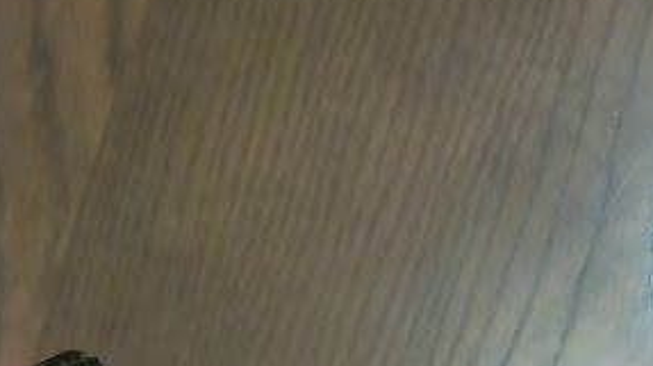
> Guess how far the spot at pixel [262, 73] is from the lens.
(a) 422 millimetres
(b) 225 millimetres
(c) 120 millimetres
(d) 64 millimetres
b
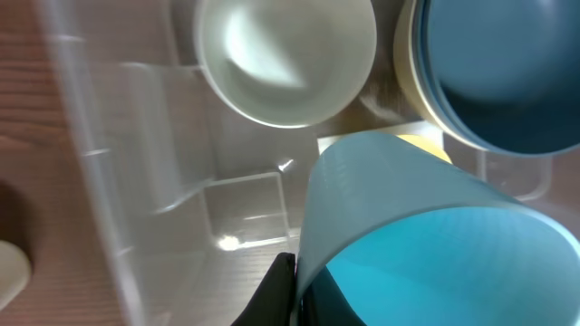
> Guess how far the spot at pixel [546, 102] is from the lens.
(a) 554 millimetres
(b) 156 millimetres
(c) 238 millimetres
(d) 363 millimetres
c
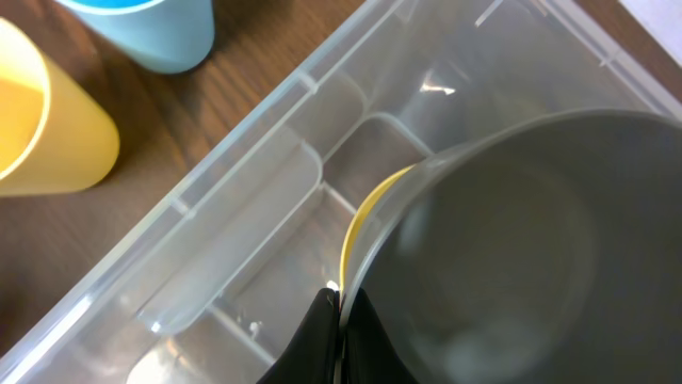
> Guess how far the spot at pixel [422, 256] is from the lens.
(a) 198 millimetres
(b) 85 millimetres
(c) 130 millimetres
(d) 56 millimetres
c
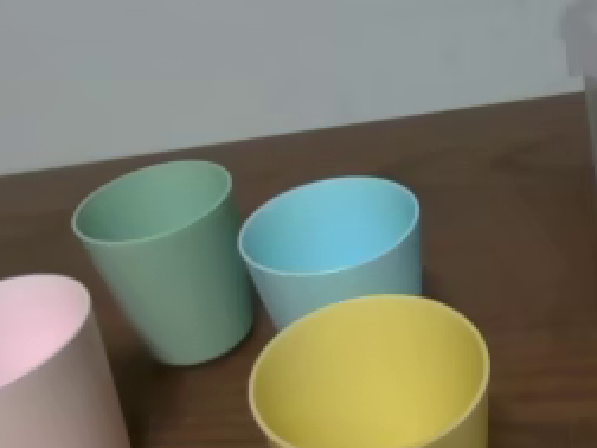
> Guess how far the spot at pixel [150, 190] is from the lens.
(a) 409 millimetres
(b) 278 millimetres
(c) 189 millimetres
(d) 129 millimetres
a
